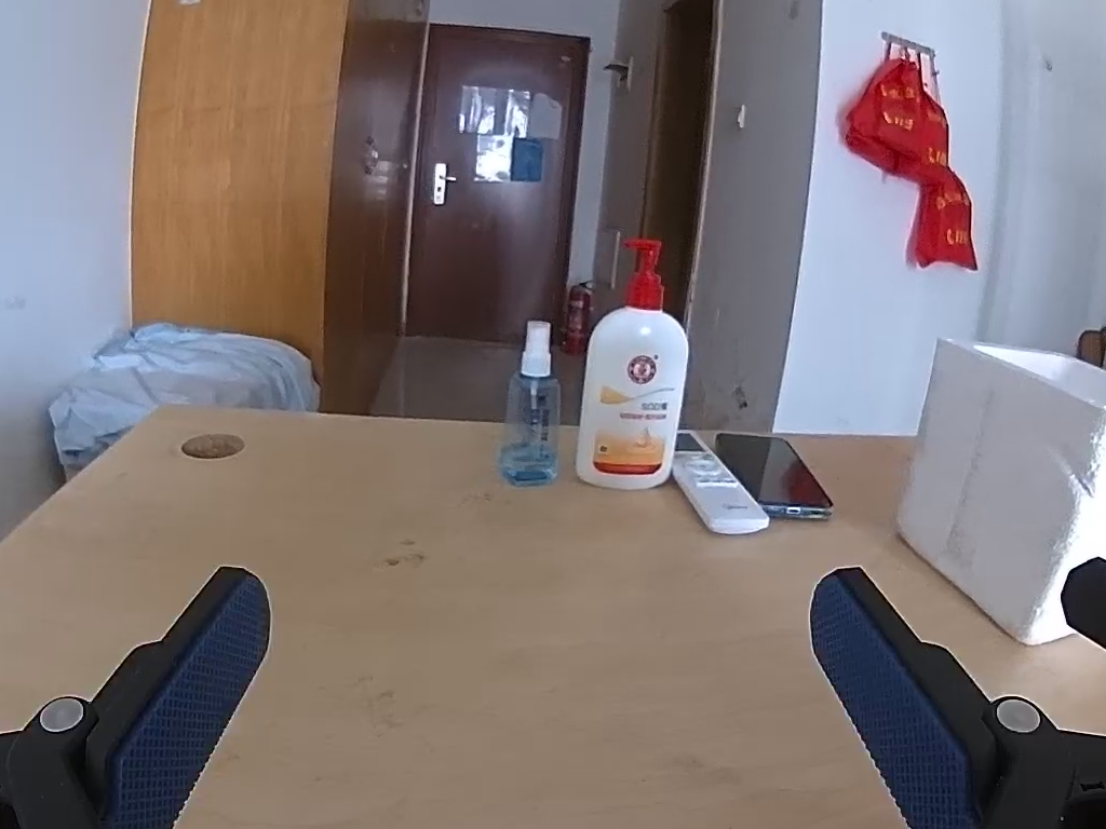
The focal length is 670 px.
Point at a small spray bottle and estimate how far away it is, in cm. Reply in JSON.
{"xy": [531, 408], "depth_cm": 51.5}
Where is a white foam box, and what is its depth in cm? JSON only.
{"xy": [1042, 484], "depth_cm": 32.1}
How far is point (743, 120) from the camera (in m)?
2.062
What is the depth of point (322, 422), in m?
0.616
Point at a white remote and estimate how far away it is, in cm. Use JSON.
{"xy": [718, 494], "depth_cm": 49.1}
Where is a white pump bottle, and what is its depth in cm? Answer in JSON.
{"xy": [634, 397], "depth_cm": 50.9}
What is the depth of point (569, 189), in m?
4.142
